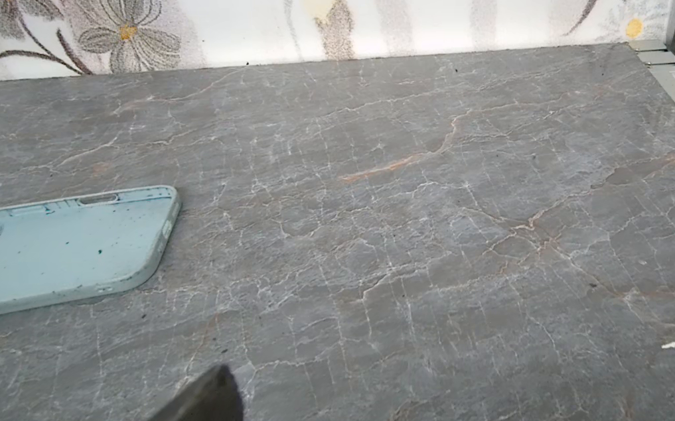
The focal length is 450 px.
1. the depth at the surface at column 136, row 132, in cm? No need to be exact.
Somewhere near 42 centimeters.
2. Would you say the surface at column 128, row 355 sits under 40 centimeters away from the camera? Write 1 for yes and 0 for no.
1
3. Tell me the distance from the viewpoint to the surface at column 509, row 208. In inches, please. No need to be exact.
The surface at column 509, row 208 sits about 11 inches away.
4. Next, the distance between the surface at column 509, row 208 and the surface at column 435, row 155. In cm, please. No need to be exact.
~7 centimeters
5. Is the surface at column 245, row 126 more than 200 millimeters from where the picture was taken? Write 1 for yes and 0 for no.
1
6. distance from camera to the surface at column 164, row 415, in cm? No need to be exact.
9 centimeters from the camera.
